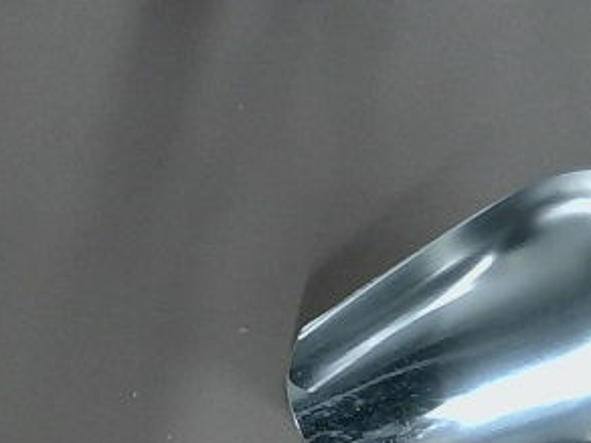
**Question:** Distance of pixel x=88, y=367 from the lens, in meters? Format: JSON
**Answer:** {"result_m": 0.320}

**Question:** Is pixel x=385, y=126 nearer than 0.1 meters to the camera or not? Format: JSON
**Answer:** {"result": false}

